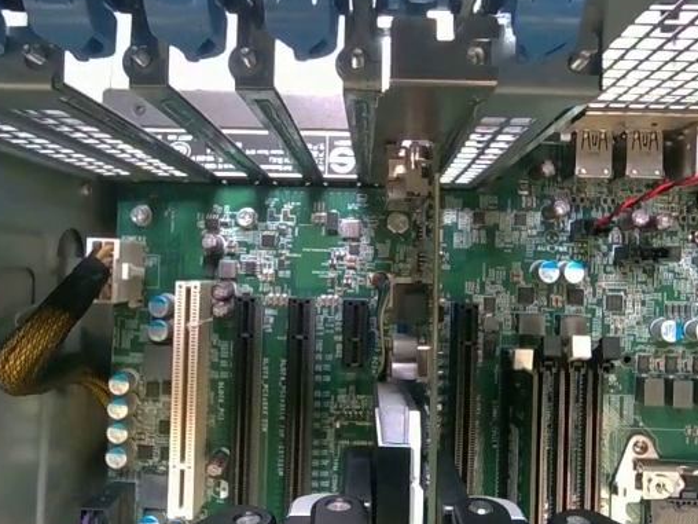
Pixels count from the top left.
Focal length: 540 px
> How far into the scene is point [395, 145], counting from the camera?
14.2 cm
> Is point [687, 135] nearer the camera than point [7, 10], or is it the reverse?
point [7, 10]
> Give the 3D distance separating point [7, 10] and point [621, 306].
20.6 cm
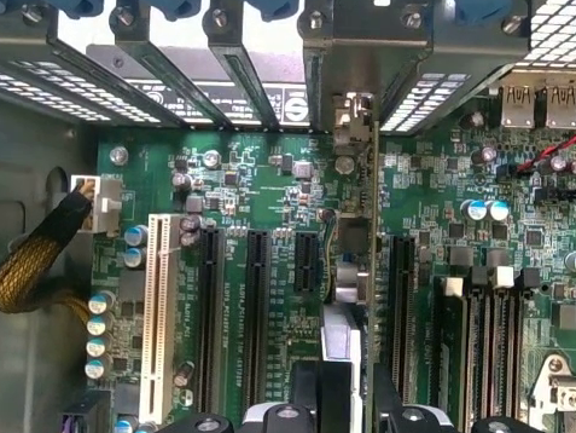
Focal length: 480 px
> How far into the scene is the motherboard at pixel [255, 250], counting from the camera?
20.8 cm
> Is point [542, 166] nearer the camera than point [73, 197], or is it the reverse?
point [73, 197]
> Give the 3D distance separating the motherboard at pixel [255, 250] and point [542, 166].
12.8 cm
